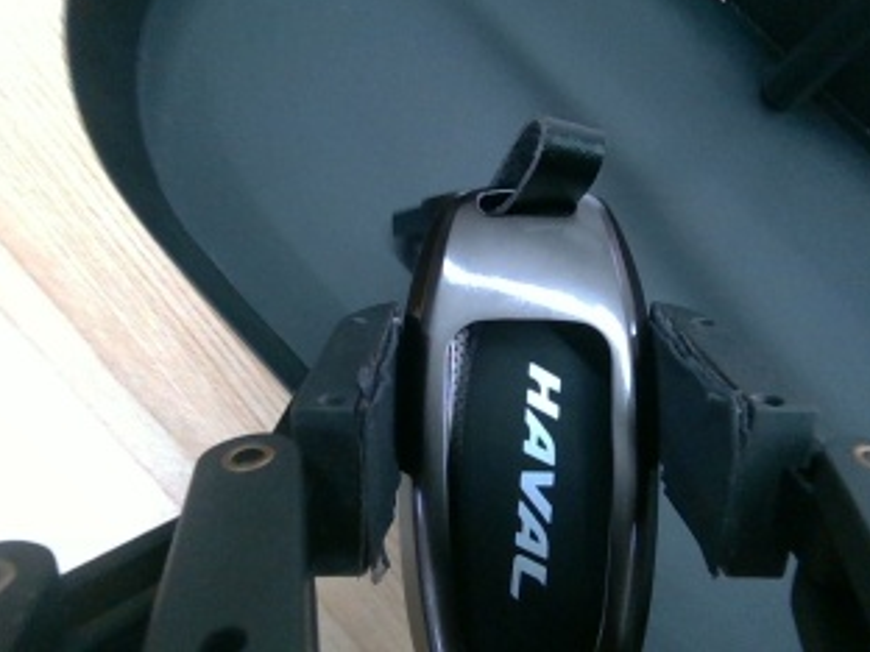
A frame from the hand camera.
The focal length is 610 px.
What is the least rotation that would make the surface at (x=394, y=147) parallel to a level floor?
about 1°

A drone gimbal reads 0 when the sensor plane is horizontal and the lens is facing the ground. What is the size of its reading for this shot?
about 8°

